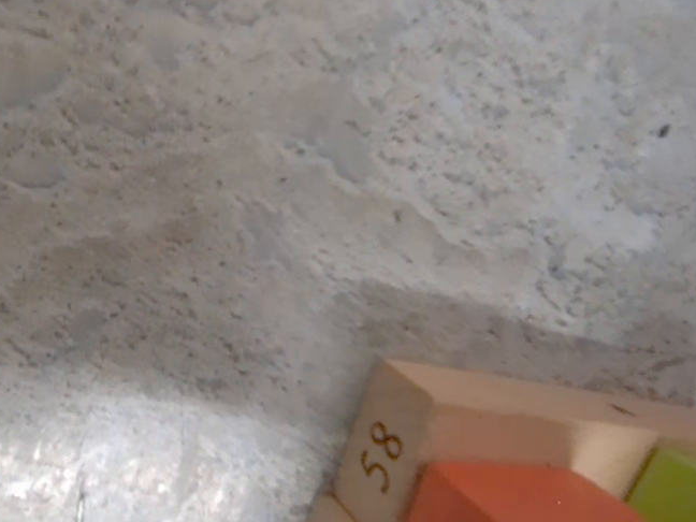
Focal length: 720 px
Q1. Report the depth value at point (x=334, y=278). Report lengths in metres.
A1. 0.118 metres

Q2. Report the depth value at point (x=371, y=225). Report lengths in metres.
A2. 0.118 metres

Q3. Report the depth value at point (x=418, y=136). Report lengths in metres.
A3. 0.118 metres

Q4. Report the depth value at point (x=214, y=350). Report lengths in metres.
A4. 0.110 metres

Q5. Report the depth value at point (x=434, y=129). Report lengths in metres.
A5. 0.119 metres

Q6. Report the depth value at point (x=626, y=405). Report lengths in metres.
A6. 0.151 metres

